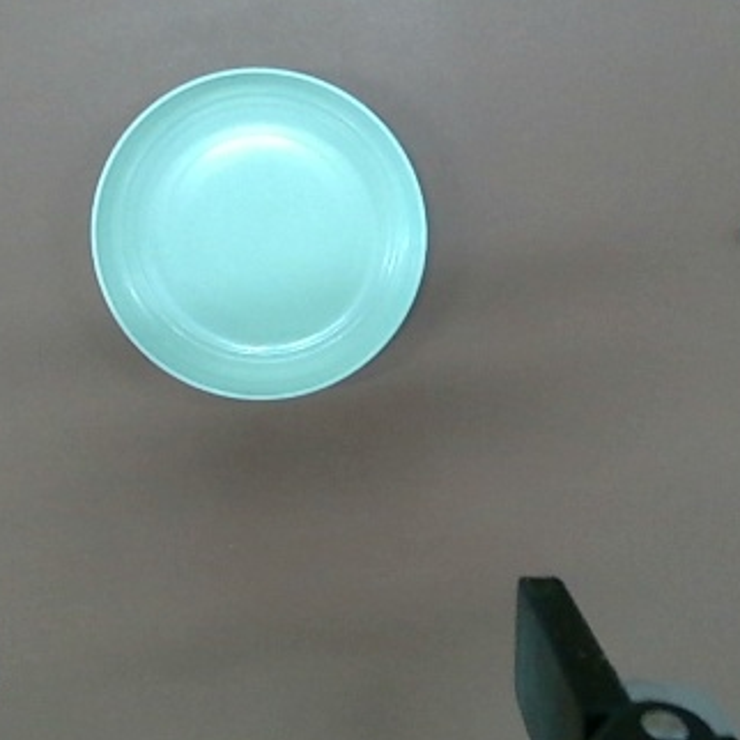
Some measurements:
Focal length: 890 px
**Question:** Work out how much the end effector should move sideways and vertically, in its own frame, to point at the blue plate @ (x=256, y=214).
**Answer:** 25 millimetres left, then 56 millimetres up

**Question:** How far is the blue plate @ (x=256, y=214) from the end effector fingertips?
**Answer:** roughly 389 millimetres

